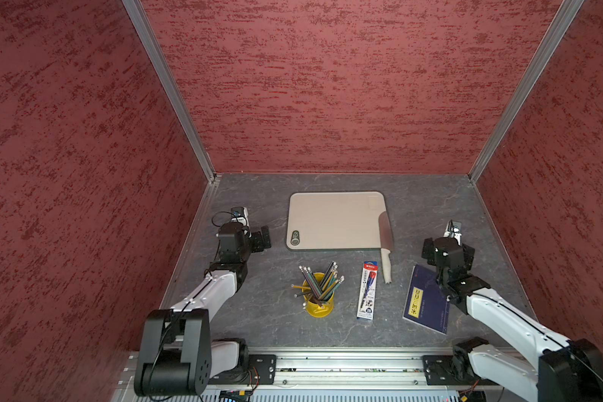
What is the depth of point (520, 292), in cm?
95.7
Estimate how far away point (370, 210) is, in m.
1.107
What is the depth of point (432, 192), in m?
1.180
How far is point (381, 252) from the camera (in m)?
0.978
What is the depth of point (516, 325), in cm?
49.8
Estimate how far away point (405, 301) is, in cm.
86.8
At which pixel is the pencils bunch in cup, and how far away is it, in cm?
(318, 294), 81.6 cm
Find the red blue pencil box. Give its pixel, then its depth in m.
(368, 280), 0.907 m
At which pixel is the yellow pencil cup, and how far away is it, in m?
(313, 307), 0.769 m
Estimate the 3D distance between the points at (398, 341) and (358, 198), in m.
0.551
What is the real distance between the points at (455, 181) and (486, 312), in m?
0.763
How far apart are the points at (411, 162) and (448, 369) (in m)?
0.792
